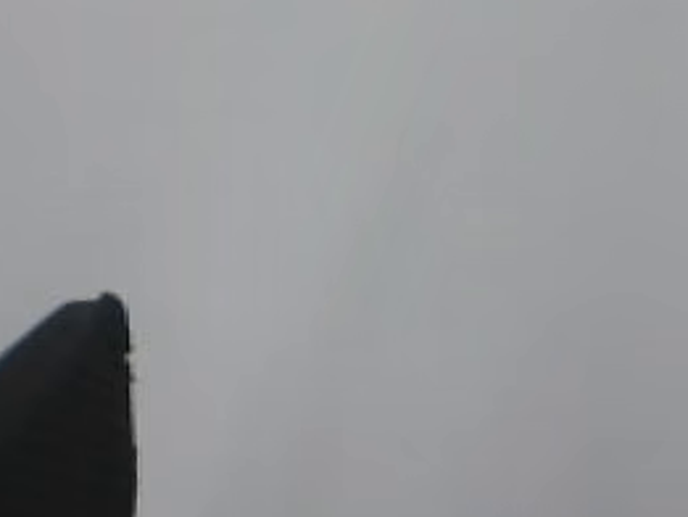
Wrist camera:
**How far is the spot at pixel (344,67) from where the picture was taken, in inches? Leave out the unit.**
15.9

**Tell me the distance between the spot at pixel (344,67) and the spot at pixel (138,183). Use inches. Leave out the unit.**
2.8

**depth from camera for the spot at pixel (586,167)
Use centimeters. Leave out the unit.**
38.6

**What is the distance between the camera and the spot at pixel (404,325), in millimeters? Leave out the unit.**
361

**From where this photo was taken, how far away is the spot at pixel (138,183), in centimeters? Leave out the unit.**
38.3

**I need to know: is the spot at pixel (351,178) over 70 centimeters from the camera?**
No.

